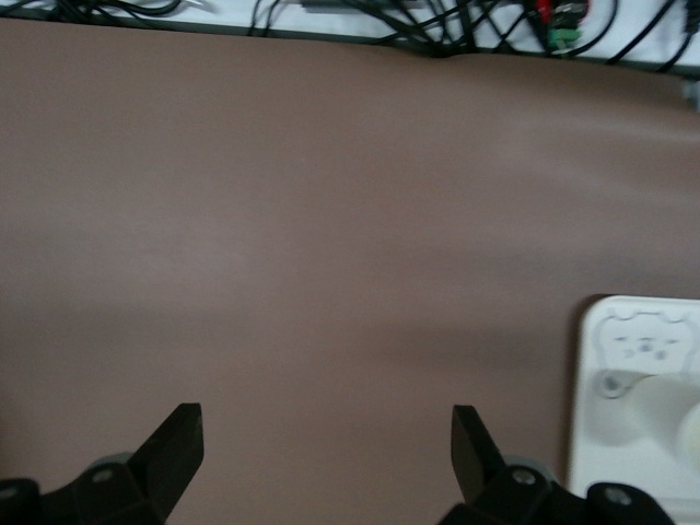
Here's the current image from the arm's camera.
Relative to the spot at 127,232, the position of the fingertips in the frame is lower.
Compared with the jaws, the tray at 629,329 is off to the right.
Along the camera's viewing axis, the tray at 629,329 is 41 cm out.
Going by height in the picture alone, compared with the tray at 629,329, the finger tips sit lower.
